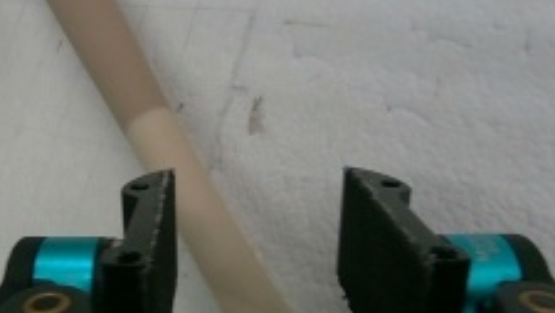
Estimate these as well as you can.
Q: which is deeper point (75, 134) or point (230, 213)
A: Point (75, 134).
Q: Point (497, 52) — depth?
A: Its depth is about 13.3 centimetres.
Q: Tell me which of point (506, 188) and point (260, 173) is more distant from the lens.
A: The farther one is point (260, 173).
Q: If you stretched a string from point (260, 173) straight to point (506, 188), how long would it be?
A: Best guess: 5.8 centimetres.
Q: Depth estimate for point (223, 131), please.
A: It's 15.2 centimetres away.
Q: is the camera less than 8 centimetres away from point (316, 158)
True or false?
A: False
